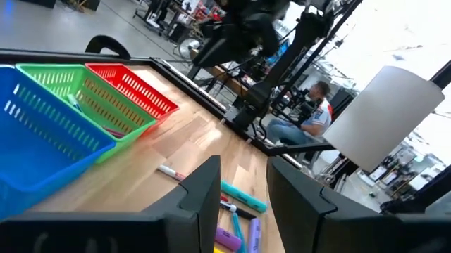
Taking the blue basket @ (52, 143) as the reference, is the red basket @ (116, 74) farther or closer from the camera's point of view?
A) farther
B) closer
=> A
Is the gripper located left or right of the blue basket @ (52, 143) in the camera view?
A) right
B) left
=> A
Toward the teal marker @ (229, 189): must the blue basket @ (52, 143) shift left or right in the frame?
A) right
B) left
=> A
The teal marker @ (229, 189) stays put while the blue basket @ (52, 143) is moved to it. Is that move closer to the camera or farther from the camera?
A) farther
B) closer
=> A
